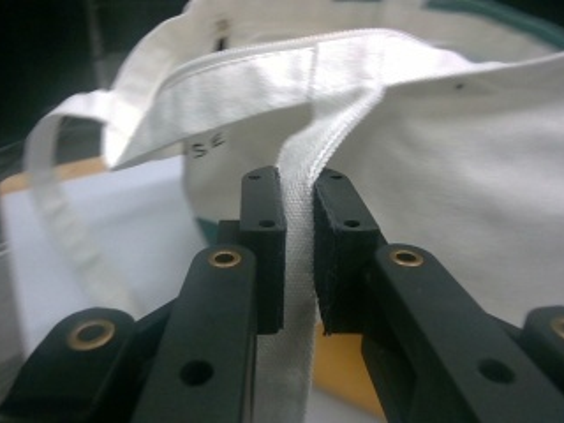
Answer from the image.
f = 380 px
How far back from the lens is the point at x=39, y=240? A rough figure will do.
=> about 330 mm
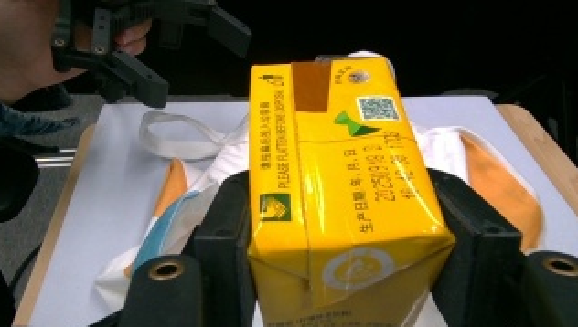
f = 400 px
How far back from the lens is the point at x=379, y=145? A rough figure will do.
=> about 78 mm
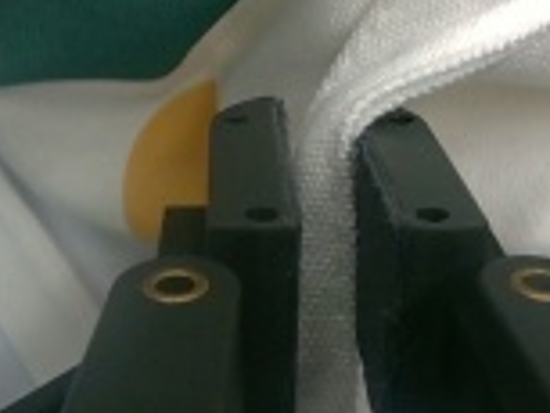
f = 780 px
How far back from the lens is the point at x=339, y=188? A rough figure will do.
=> about 101 mm
